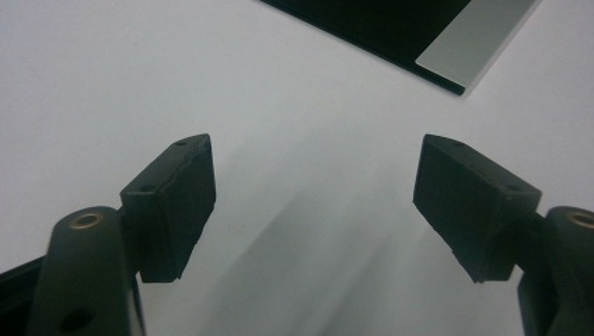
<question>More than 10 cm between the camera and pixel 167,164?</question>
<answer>nope</answer>
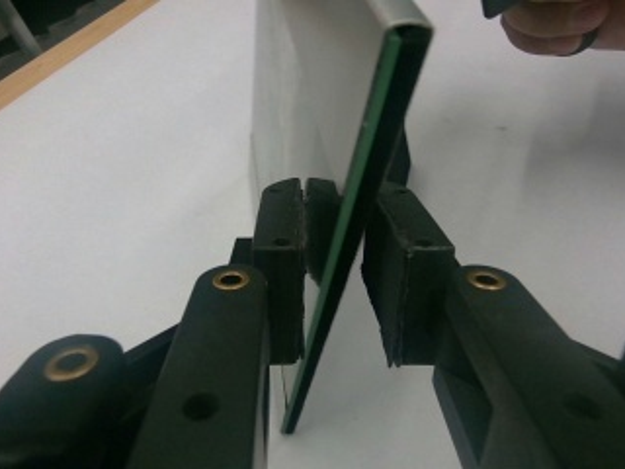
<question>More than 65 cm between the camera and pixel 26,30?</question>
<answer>yep</answer>
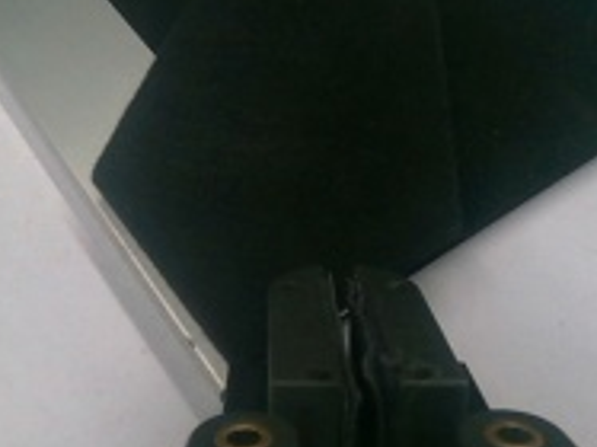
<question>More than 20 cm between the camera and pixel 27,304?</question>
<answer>nope</answer>
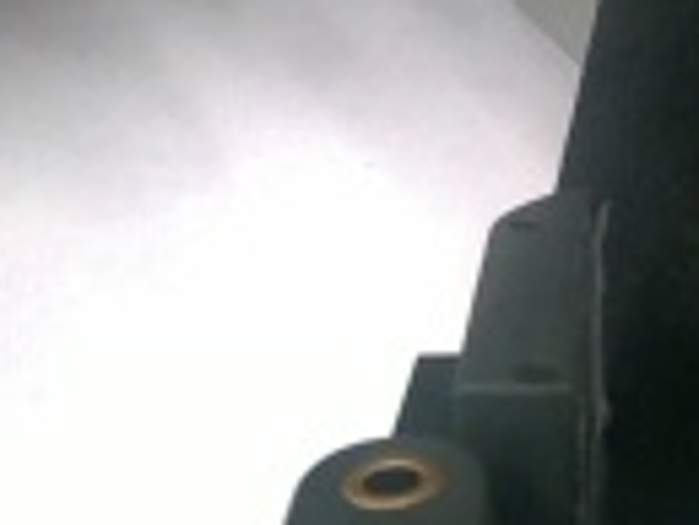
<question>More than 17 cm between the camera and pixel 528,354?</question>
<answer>nope</answer>
